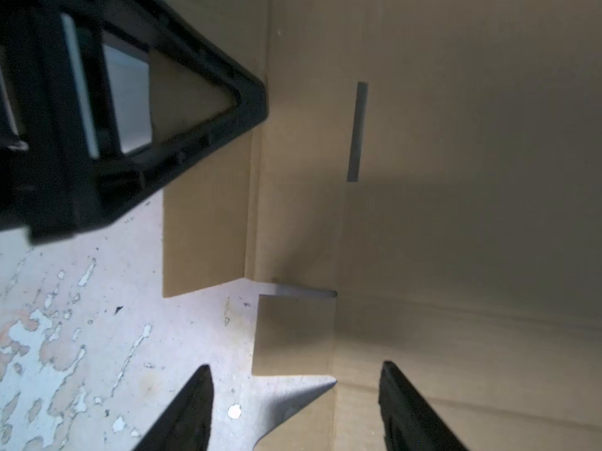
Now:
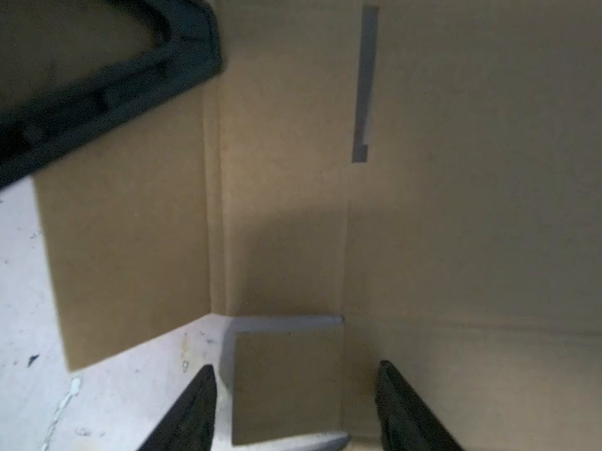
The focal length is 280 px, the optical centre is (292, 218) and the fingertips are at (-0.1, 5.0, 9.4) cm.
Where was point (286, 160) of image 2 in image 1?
[302, 177]
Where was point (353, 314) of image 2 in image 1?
[343, 290]
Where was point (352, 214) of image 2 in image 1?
[346, 217]
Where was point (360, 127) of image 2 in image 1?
[353, 158]
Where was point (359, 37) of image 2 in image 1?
[356, 104]
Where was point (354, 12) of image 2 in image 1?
[351, 85]
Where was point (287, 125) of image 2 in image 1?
[304, 154]
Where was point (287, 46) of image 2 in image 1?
[309, 107]
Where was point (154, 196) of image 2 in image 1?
[221, 197]
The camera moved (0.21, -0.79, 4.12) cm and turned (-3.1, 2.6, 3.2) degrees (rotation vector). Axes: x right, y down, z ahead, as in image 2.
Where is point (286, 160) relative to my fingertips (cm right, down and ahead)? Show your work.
In image 1: (302, 177)
Lens distortion: small
Corrected for the turn = (302, 177) rotated by (3.1, -2.6, -3.2) degrees = (287, 161)
Disparity in x = 287 - 286 = 1 px, too small to triangulate
Depth by eye ≈ 9.0 cm
Right of the camera = (x - centre x) * depth / focal length = (286 - 292) * 9.0 / 280 = -0.2 cm
Down from the camera = (y - centre y) * depth / focal length = (160 - 218) * 9.0 / 280 = -1.9 cm
From the fingertips = (right, down, depth) - fingertips = (-0.2, -1.9, 9.0) - (-0.1, 5.0, 9.4) = (-0.1, -6.9, -0.4) cm
Between the fingers? no
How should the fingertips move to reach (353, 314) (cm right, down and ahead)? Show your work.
In image 1: (343, 290)
Lens distortion: small
Corrected for the turn = (343, 290) rotated by (3.1, -2.6, -3.2) degrees = (333, 271)
Disparity in y = 271 - 314 = -43 px
Pixels from centre = 271 - 218 = 53 px
Depth = (focal length * move down - pixels from centre * move ahead) / disparity = (280 * (-0.79) - 53 * 4.12) / (-43) = (-221.2 - 218.36) / (-43) = -439.56 / (-43) = 10.2 cm
Right of the camera ≈ 2.2 cm
Down from the camera ≈ 3.3 cm
From the fingertips = (right, down, depth) - fingertips = (2.2, 3.3, 10.2) - (-0.1, 5.0, 9.4) = (2.3, -1.7, 0.8) cm
Between the fingers? maybe
